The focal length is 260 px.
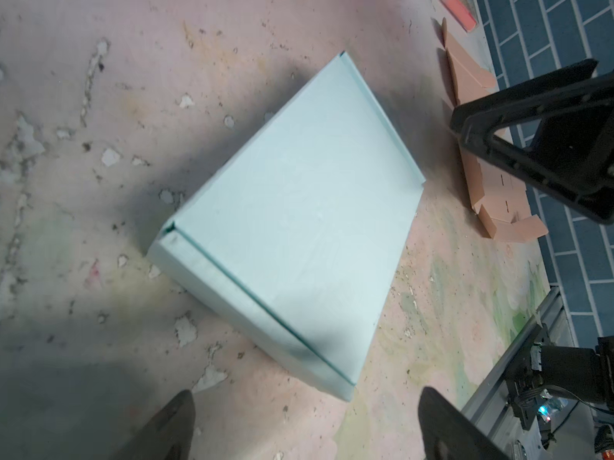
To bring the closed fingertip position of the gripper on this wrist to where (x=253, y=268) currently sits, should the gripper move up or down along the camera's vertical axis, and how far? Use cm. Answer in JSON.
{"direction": "up", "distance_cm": 4.4}

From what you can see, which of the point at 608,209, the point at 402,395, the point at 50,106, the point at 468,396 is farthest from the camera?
the point at 468,396

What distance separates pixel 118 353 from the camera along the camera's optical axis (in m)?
0.10

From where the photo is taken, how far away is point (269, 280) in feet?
0.33

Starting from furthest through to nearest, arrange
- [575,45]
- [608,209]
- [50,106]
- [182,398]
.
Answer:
[575,45]
[608,209]
[50,106]
[182,398]

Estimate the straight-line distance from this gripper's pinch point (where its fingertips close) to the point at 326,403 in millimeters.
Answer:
76

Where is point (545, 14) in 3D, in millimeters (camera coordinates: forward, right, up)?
(595, 507, 425)

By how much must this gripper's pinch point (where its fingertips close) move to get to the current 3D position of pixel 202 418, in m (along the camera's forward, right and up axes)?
(0.021, -0.046, -0.021)

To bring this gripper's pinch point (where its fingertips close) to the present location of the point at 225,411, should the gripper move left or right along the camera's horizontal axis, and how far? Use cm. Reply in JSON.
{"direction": "left", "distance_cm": 3.7}

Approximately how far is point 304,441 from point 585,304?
2.424ft

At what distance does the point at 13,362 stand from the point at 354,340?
0.13m

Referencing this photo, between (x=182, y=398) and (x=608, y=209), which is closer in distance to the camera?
(x=182, y=398)

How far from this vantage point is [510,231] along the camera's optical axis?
417mm

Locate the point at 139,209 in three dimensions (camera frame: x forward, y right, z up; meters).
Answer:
(0.117, -0.075, 0.008)

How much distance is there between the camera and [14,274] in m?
0.09

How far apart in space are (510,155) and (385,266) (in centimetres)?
8.7

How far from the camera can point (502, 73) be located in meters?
0.66

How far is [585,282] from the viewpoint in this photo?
55.6 centimetres

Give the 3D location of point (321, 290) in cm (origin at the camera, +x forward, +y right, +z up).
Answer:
(11.4, 0.6, -2.6)

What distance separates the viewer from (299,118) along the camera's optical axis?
0.13 metres

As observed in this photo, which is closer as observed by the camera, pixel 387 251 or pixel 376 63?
pixel 387 251

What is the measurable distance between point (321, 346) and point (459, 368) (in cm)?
22.7

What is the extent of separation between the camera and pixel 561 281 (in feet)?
1.92

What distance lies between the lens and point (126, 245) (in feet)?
0.36

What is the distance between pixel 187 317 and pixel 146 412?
0.04m

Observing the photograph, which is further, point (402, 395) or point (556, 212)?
point (556, 212)

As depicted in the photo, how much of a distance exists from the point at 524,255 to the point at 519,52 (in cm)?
45.8
